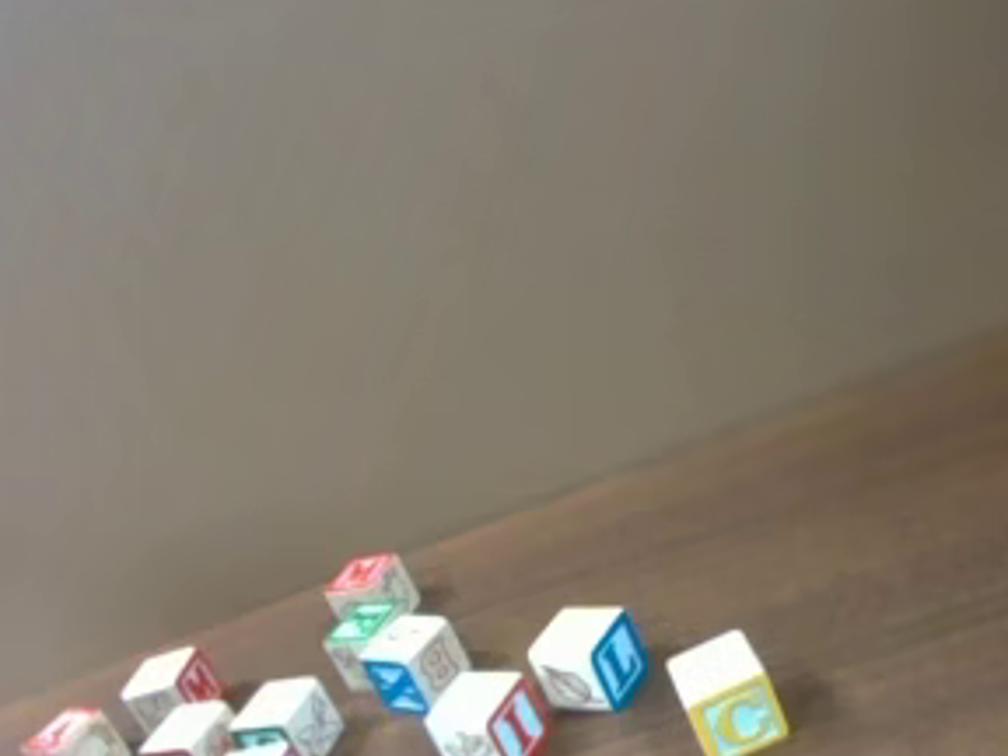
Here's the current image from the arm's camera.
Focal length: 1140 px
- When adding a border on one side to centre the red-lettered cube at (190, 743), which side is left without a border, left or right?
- right
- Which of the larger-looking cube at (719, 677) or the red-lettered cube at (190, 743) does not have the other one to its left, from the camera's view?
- the red-lettered cube
